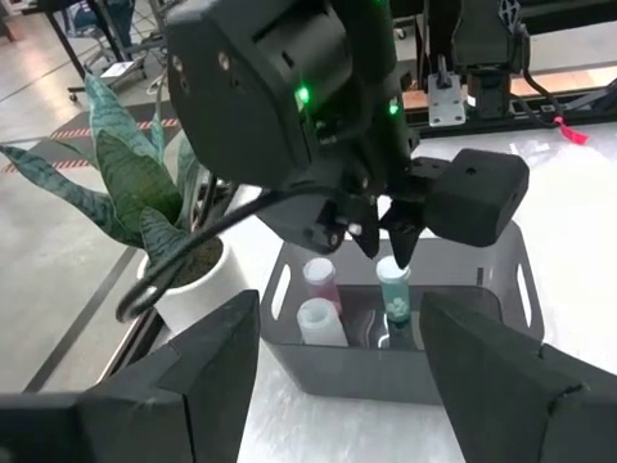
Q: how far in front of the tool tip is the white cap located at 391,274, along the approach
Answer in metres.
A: 0.218 metres
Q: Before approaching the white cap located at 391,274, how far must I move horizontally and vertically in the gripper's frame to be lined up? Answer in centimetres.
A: 6.1 centimetres right, 9.3 centimetres down
